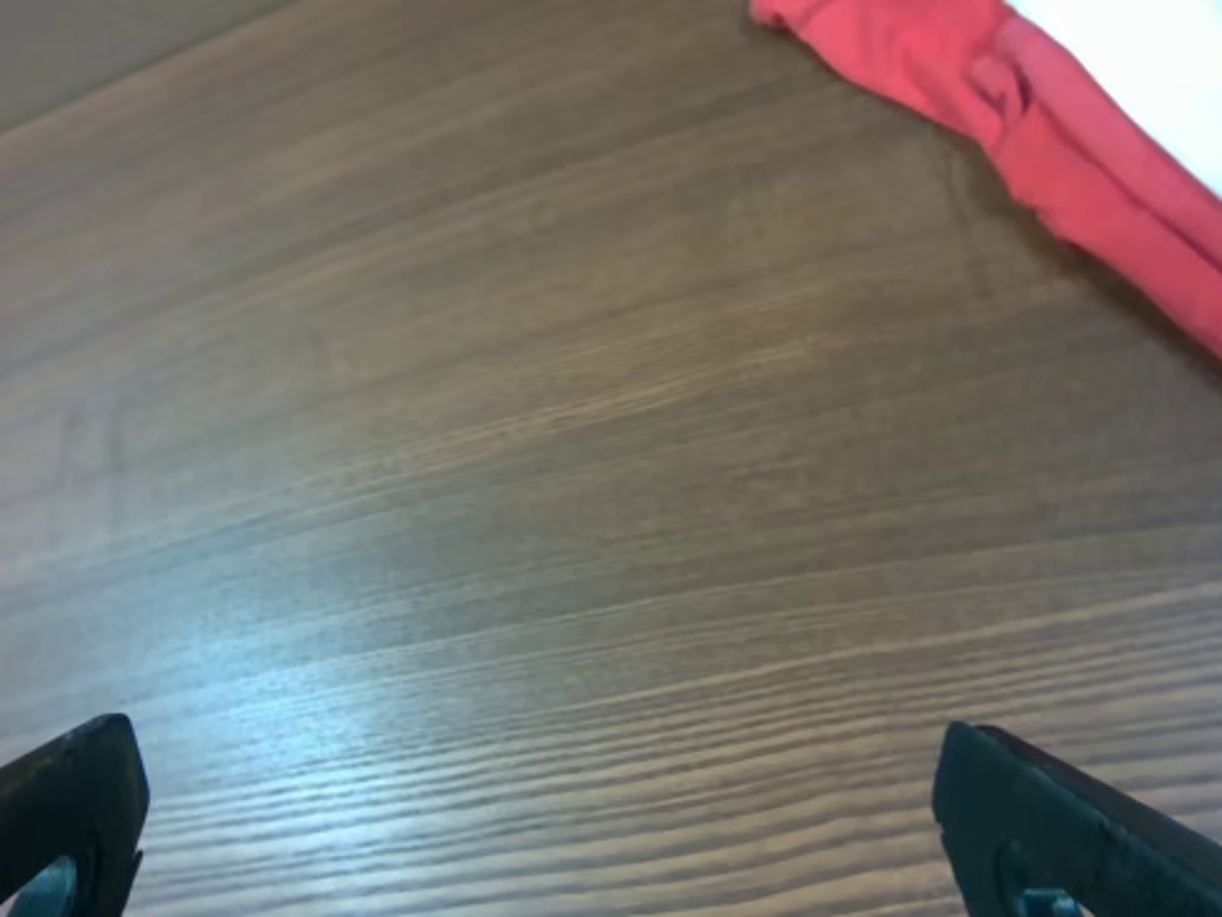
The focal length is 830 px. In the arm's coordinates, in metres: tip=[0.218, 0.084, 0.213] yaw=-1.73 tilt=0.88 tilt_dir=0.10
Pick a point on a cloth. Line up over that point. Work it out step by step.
Cloth: pixel (953, 54)
Spot straight below the gripper: (746, 800)
Error right in the picture ≈ 0.118 m
Error up in the picture ≈ 0.308 m
Picture right, in the arm's axes = (cos(yaw), sin(yaw)) = (cos(-1.73), sin(-1.73)) = (-0.159, -0.987)
Picture up, in the arm's axes = (-sin(yaw), cos(yaw)) = (0.987, -0.159)
Move = error right × picture right + error up × picture up = 0.118 × (-0.159, -0.987) + 0.308 × (0.987, -0.159) = (0.285, -0.165) m
New position = tip + move = (0.218, 0.084) + (0.285, -0.165) = (0.503, -0.081) m
Length of the move = √(0.285² + (-0.165)²) = 0.329 m
Lined up to begin with (within 0.02 m)? 0.329 ≥ 0.02, so no
